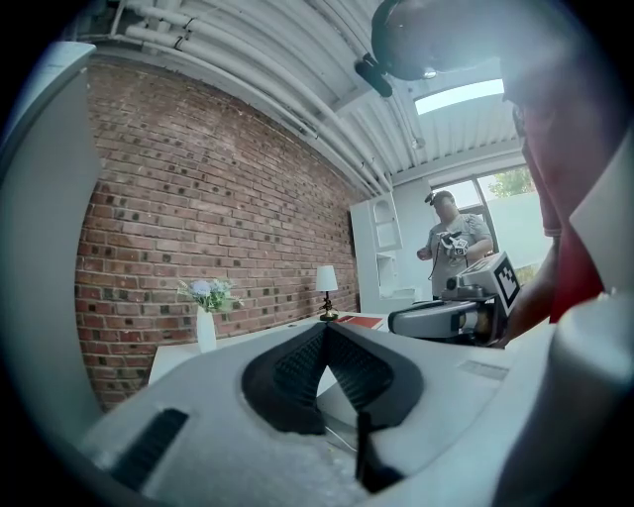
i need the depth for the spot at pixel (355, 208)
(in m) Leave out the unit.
1.811
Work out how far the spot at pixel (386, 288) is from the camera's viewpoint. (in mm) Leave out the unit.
1907
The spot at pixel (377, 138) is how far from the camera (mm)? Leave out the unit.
1780
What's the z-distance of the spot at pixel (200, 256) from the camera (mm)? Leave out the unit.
645
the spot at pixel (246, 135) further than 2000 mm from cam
No.
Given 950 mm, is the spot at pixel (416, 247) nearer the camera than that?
No.
